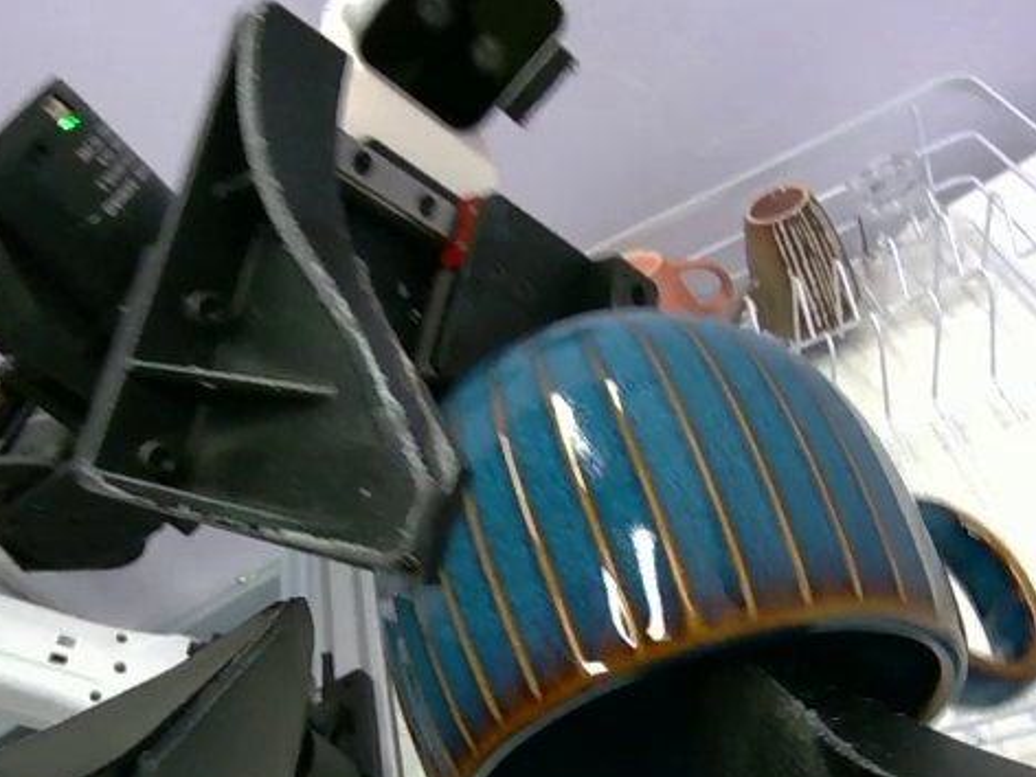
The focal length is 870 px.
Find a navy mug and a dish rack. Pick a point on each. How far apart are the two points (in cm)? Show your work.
Navy mug: pixel (683, 508), depth ≈ 10.5 cm
Dish rack: pixel (1006, 343), depth ≈ 53.3 cm
Difference in the image plane ≈ 31.2 cm
Depth difference = 53.3 - 10.5 = 42.8 cm
Distance = sqrt(difference in the image plane^2 + depth difference^2) = sqrt(31.2^2 + 42.8^2) = 53.0 cm
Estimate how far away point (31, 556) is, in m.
0.308
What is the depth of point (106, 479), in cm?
15.3
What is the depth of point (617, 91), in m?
0.589
